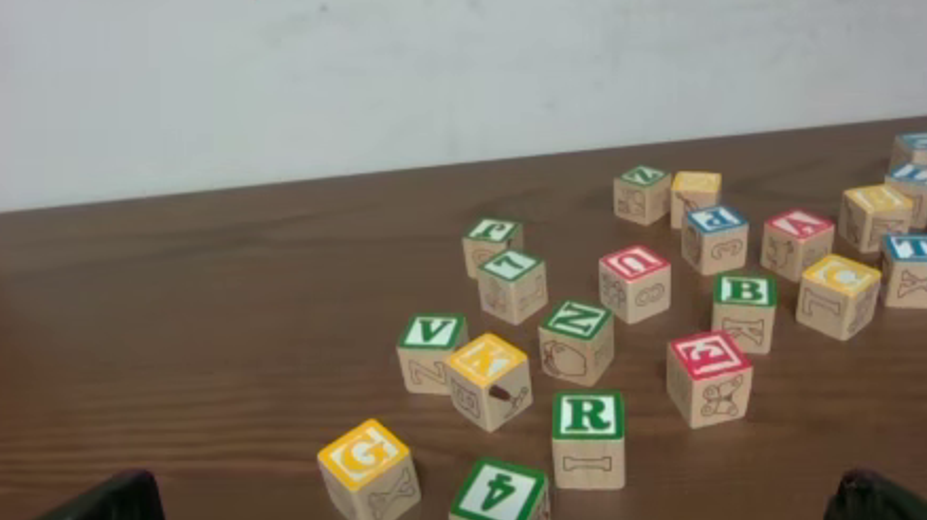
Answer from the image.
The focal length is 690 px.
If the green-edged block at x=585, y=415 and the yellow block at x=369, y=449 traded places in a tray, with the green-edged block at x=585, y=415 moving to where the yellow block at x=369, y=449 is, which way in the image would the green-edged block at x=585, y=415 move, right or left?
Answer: Left.
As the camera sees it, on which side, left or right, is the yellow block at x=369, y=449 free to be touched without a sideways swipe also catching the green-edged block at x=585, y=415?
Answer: Left.
